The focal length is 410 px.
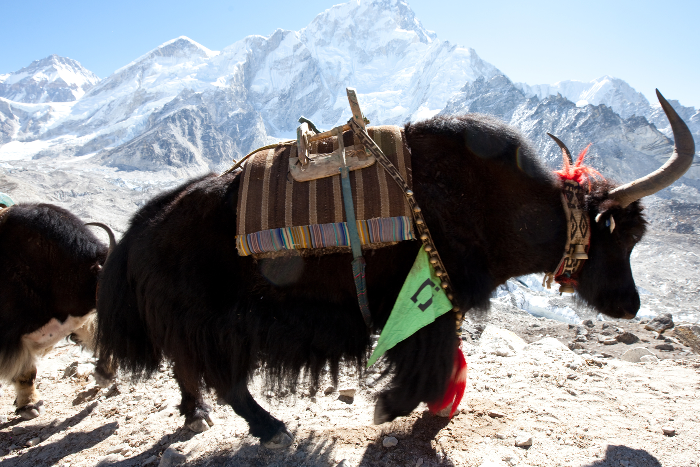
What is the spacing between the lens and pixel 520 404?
2.30 meters

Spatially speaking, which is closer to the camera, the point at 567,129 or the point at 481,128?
the point at 481,128

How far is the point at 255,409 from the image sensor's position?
2.08m

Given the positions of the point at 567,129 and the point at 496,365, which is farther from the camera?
the point at 567,129

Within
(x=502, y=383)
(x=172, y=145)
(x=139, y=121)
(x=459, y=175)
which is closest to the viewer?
(x=459, y=175)

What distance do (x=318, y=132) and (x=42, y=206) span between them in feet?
7.50

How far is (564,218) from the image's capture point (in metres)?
1.78

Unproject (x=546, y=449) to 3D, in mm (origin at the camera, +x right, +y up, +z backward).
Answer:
(922, -1007, -1902)

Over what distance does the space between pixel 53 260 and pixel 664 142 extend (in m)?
53.9

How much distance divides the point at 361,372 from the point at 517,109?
6746 centimetres

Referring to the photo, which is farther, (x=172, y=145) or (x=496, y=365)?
(x=172, y=145)

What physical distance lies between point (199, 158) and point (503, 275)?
6430cm

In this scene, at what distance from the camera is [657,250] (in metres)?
22.2

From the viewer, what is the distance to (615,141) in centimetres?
4295

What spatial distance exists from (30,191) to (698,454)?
1038 inches

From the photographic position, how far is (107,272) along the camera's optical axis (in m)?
2.08

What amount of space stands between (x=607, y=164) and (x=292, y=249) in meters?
44.6

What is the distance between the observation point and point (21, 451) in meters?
2.56

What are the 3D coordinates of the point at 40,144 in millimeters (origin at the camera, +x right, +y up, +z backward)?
(-51667, 15013, -69801)

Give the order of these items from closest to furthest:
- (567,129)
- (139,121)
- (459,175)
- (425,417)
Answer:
(459,175) < (425,417) < (567,129) < (139,121)

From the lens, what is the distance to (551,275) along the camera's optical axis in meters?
1.94

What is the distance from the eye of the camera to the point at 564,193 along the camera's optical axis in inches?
70.6

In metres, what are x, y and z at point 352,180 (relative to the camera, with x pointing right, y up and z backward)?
(0.01, 0.23, -1.76)
